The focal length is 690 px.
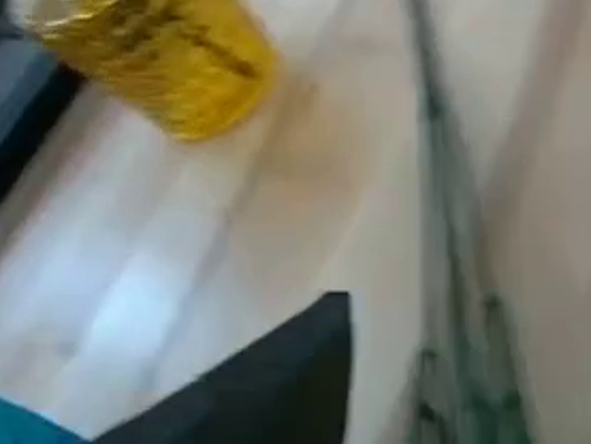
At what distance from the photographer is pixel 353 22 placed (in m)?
0.287

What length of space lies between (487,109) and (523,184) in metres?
0.035

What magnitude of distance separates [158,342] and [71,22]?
114 mm

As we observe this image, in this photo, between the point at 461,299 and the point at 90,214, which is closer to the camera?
the point at 461,299

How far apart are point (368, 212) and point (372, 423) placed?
0.071 m

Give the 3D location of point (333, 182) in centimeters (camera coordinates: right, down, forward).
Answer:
(1.4, -1.4, 24.8)

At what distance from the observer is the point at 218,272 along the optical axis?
10.07 inches

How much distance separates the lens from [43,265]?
309mm

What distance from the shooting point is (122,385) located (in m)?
0.253

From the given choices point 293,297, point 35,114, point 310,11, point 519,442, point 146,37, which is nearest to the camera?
point 519,442

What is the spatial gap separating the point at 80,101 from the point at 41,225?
0.071 meters

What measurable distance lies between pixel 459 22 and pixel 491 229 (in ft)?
0.307

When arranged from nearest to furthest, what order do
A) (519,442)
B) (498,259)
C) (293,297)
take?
(519,442)
(498,259)
(293,297)

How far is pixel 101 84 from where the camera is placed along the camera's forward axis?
0.279 m

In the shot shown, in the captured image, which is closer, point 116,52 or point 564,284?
point 564,284

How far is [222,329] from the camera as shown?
24.2cm

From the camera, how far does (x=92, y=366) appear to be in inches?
10.43

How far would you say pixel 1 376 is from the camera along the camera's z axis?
28.8 cm

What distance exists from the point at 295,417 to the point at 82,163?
0.276 metres

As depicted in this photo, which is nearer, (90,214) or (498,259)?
(498,259)

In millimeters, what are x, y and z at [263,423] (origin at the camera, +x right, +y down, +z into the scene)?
(-3, 20, 70)

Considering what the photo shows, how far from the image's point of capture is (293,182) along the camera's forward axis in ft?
0.849

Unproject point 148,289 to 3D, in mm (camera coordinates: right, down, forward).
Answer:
(-52, 24, 270)
